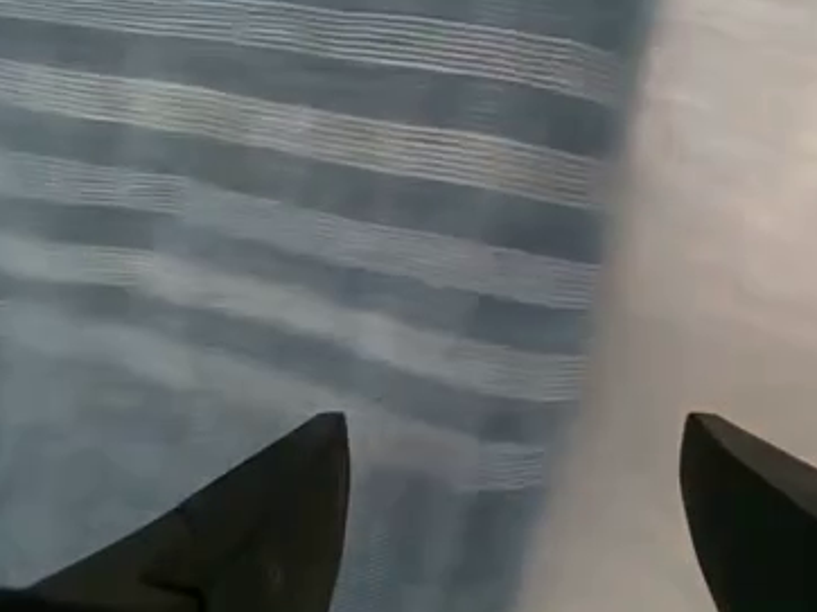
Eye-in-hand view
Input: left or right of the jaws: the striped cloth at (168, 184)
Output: left
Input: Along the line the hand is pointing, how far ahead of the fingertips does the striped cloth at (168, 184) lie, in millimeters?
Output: 68mm
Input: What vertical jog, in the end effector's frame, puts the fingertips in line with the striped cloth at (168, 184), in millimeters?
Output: up 28mm
